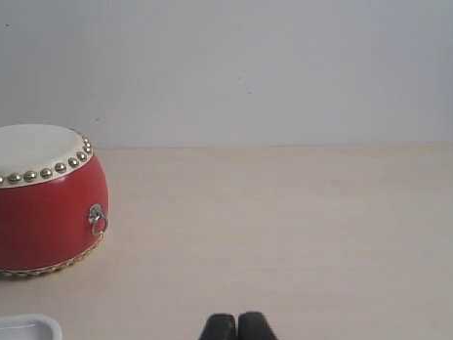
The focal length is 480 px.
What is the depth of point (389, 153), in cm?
68.6
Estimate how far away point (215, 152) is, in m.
0.680
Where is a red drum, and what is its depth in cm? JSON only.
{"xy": [27, 194], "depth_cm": 38.8}
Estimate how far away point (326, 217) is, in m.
0.535
